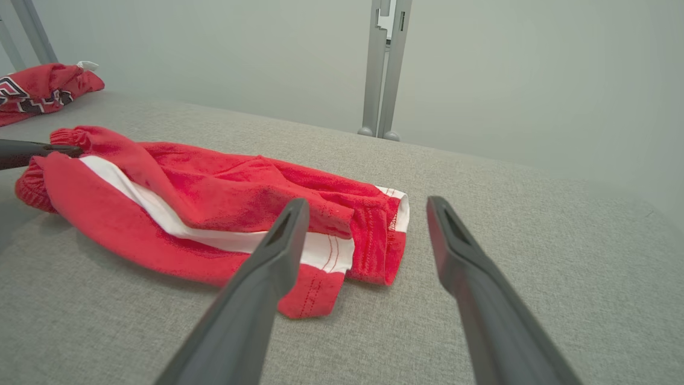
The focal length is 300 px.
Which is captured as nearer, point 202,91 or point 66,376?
point 66,376

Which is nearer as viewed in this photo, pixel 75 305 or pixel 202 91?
pixel 75 305

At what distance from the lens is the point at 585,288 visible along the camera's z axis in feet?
0.786

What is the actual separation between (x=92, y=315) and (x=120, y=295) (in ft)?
0.064

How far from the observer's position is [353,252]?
0.220 m

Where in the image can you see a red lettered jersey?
[19, 90]

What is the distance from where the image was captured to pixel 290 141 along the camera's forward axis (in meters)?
0.407

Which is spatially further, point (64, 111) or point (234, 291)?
point (64, 111)

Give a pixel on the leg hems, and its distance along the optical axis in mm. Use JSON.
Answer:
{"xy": [387, 238], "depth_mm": 231}

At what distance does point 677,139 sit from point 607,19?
30.1 centimetres

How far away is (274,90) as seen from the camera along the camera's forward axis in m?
0.758

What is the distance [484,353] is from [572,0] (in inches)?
26.75

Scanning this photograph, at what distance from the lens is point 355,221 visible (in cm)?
23.5

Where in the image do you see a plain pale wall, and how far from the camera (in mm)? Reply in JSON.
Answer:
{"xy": [543, 56], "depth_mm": 544}

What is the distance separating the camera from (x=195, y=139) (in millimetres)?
390

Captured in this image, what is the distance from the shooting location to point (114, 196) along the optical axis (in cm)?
22.8

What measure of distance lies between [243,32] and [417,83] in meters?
0.423

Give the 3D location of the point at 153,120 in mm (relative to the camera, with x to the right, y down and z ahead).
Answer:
(-272, -104, 436)

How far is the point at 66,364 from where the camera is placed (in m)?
0.186

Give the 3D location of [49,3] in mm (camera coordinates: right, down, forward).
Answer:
(-802, -518, 785)
